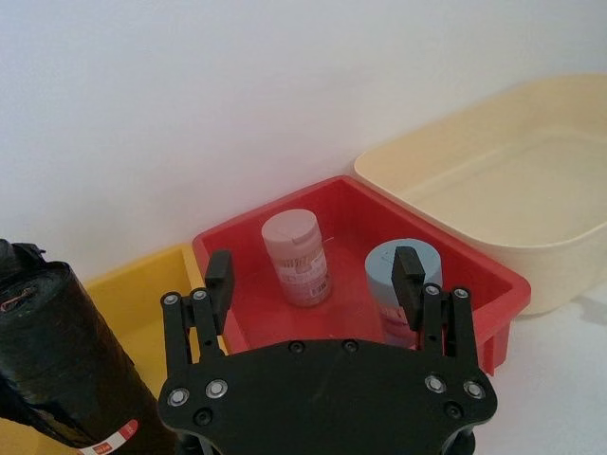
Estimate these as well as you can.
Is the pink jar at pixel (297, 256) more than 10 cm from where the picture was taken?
Yes
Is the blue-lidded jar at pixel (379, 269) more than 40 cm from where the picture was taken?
No
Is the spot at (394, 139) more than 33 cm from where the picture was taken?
Yes
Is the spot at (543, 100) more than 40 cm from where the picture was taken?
Yes
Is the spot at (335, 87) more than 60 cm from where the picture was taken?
No
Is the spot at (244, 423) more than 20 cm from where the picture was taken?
No
